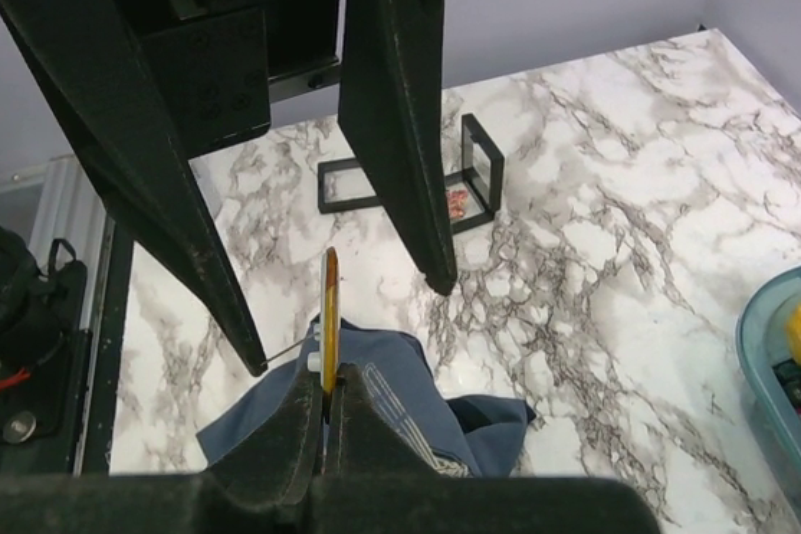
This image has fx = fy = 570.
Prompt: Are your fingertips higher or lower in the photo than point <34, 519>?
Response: Higher

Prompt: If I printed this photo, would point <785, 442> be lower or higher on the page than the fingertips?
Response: Lower

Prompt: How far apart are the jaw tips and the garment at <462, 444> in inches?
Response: 8.5 inches

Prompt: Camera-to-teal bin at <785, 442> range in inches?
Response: 12.8 inches

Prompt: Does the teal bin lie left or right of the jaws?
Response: Right

